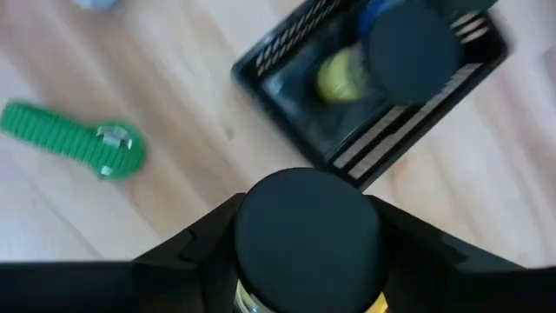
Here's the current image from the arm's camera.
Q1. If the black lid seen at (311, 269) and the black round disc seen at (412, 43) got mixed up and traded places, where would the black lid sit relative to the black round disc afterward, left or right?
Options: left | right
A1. right

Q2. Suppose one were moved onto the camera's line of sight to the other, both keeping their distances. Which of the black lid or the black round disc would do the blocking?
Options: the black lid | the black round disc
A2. the black lid

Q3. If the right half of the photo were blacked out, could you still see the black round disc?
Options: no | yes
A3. no

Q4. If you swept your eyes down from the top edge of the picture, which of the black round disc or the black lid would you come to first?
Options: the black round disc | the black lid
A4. the black round disc

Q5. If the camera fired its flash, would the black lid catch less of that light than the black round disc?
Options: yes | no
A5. no

